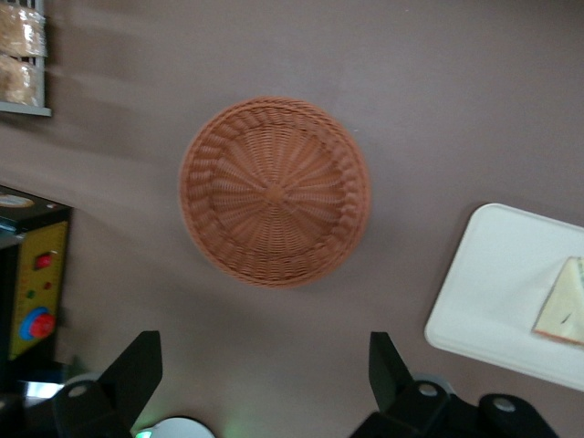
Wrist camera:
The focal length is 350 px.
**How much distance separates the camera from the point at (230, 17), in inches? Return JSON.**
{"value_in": 21.3}

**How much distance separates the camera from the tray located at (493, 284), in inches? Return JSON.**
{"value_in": 23.1}

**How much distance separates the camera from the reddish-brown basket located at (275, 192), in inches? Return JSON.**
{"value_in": 22.7}

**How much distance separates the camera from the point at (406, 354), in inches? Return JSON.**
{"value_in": 25.0}

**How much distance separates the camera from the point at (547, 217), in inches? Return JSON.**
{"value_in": 21.8}

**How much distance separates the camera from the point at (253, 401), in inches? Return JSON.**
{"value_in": 27.1}

